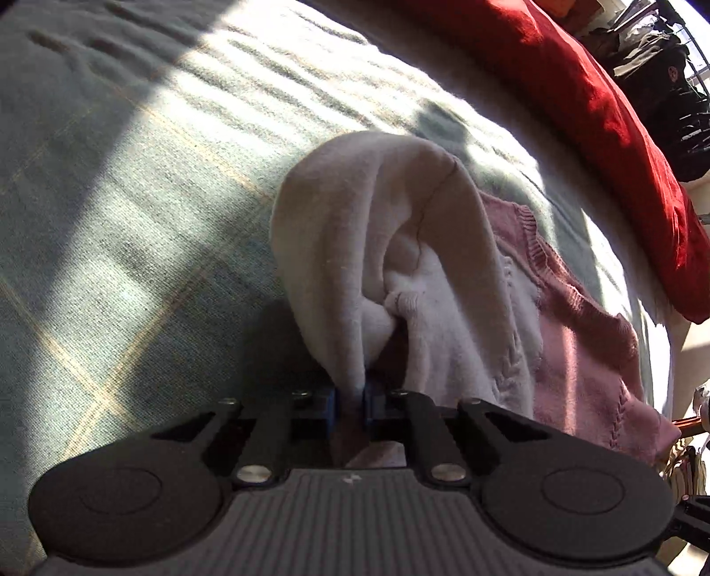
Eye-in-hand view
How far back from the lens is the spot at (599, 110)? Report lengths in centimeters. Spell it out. thirty-seven centimetres
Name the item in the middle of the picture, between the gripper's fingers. A knitted garment
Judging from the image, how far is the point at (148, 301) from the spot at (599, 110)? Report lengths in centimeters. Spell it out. sixty-six centimetres
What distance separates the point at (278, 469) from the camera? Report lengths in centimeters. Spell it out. six centimetres
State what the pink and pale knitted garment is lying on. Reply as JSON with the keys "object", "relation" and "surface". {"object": "pink and pale knitted garment", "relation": "on", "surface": "grey-green checked cloth"}
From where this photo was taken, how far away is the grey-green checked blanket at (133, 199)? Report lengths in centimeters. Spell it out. sixteen centimetres
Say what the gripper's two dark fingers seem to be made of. They seem to be made of black plastic or rubber.
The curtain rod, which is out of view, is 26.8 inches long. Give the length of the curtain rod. The curtain rod is 26.8 inches long.
